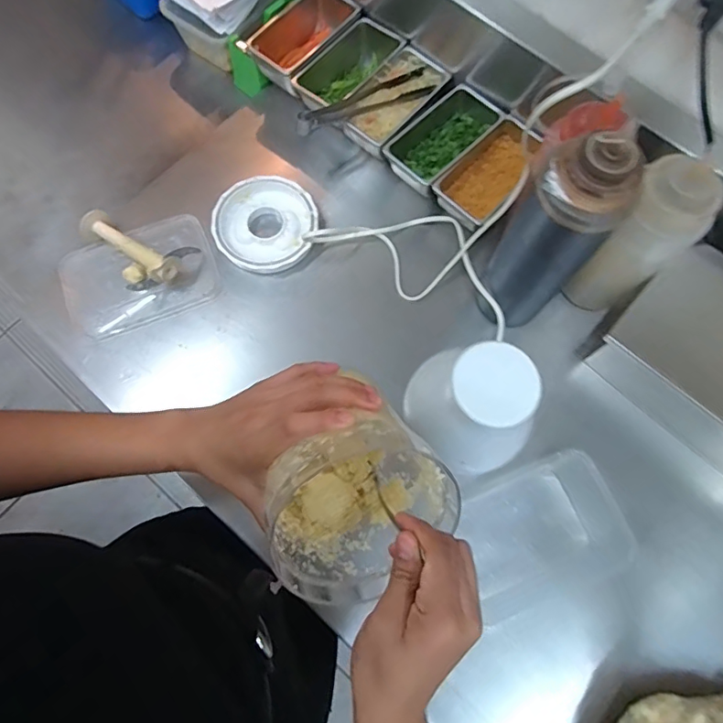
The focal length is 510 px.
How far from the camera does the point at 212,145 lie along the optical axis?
666 mm

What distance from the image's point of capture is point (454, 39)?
2.075 feet

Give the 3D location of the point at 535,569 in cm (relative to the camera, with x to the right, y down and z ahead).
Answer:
(18.0, 21.5, 52.8)

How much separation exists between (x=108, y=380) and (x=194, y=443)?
261mm

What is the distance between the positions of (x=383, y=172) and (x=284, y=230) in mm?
155

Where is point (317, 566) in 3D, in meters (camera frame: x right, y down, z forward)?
(-0.033, 0.151, 0.377)

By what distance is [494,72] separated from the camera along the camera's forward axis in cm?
61.3

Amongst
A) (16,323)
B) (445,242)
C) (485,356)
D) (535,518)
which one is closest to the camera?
(485,356)

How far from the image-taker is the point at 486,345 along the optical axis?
445 millimetres

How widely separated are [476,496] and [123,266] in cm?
48.2

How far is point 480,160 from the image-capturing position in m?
0.62

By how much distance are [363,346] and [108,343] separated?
29.7cm

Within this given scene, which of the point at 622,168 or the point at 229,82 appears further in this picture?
the point at 229,82

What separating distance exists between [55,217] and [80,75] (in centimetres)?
23.9

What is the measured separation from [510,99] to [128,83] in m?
0.52

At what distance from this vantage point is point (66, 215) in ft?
2.16

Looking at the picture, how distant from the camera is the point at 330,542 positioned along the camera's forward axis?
0.40m

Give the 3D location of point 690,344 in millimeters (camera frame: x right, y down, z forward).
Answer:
(393, -20, 610)

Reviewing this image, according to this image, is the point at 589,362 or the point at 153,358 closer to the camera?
the point at 153,358

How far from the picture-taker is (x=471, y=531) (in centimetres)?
52.9

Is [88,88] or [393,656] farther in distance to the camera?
[88,88]

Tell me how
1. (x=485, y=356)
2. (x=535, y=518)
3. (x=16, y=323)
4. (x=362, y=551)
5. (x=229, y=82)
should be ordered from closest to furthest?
(x=362, y=551) < (x=485, y=356) < (x=535, y=518) < (x=229, y=82) < (x=16, y=323)

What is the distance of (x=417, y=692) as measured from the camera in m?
0.29
